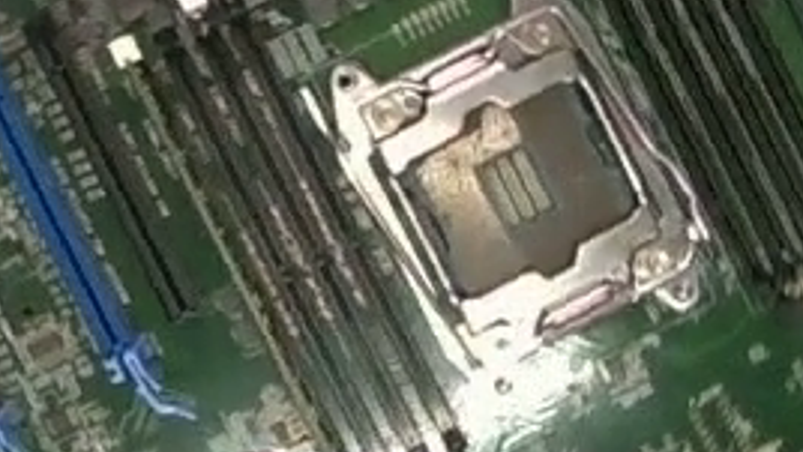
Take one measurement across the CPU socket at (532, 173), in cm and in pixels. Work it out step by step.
Physical size ≈ 7.6 cm
Opposite edges: (402, 252), (635, 112)
Size in the image = √((635 - 402)² + (252 - 112)²) = 272 px
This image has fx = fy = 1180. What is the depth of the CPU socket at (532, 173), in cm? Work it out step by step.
Depth = focal length · physical size / size in the image = 1180 · 7.6 / 272 = 33.0 cm
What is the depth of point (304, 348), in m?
0.328
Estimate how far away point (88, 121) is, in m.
0.319
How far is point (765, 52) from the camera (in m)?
0.328
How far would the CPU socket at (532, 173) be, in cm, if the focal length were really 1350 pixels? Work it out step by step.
Depth = focal length · physical size / size in the image = 1350 · 7.6 / 272 = 37.7 cm
